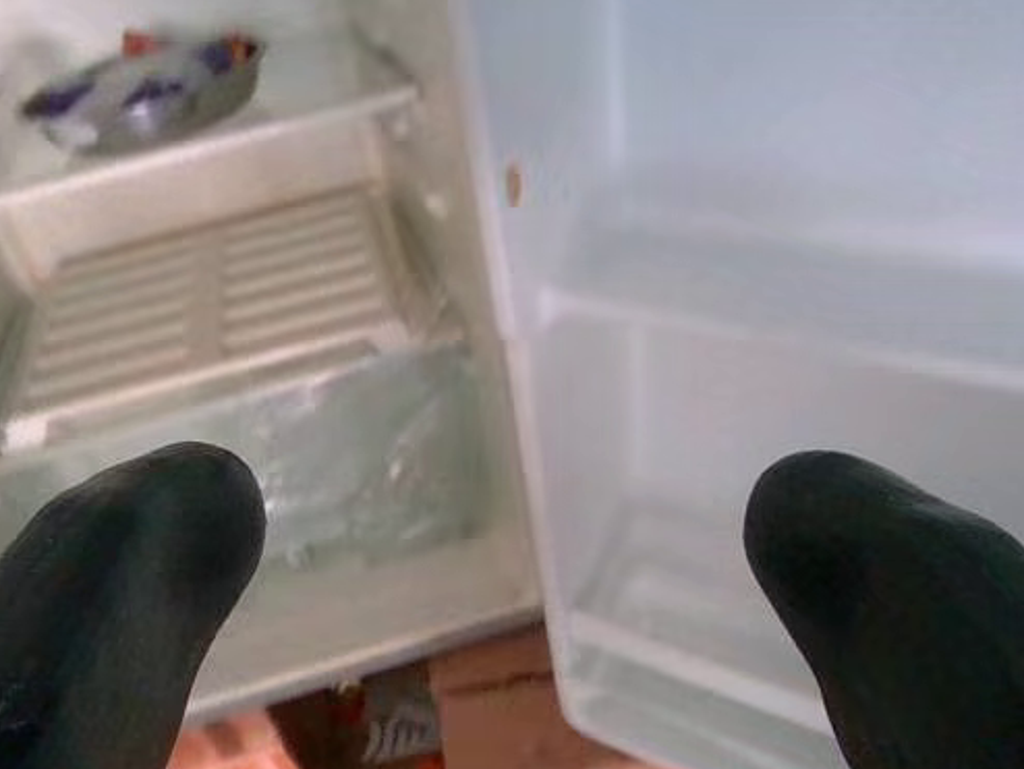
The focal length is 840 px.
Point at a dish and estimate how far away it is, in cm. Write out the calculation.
Location: (141, 83)
Endpoints: (39, 124), (267, 48)
Size in pixels = √((267 - 39)² + (124 - 48)²) = 240 px
True size ≈ 14.4 cm
Depth = focal length · true size / size in pixels = 840 · 14.4 / 240 = 50.4 cm
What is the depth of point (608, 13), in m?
0.33
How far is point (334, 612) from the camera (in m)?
0.73
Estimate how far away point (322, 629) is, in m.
0.72
